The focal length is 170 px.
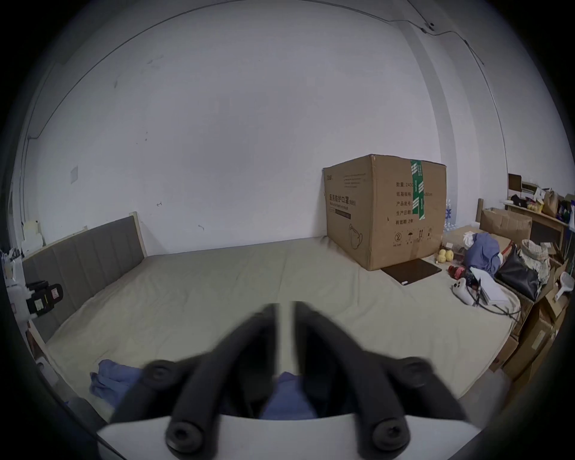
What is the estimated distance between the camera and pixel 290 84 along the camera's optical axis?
950 millimetres

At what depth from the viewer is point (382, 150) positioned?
3.767 ft

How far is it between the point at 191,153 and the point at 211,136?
194mm

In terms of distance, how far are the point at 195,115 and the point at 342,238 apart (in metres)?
1.339

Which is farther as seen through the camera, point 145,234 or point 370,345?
point 145,234

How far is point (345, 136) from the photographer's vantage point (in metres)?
1.099

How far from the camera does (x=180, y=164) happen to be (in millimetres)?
1019

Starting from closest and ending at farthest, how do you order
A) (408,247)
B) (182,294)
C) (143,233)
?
(182,294) < (408,247) < (143,233)

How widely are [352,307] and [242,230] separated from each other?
0.918 meters

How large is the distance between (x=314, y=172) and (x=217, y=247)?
0.901m

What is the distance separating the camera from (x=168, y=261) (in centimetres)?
97.7

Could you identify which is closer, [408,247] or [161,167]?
[408,247]

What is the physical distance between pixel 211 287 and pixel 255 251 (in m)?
0.438

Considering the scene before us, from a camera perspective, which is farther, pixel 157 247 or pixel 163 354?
pixel 157 247

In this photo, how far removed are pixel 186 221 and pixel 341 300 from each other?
1151 millimetres

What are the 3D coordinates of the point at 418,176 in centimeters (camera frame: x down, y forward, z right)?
(-24.5, 60.3, 59.9)

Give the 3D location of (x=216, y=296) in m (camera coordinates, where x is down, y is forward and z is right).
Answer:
(0.257, 0.596, -0.277)

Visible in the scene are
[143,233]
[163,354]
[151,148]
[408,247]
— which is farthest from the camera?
[143,233]

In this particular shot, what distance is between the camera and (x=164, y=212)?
1.081 meters

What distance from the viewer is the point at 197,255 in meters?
1.057

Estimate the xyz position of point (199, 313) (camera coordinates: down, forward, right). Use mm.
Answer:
(288, 497, -305)

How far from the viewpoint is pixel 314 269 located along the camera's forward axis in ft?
2.497

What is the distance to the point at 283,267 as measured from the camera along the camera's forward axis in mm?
813
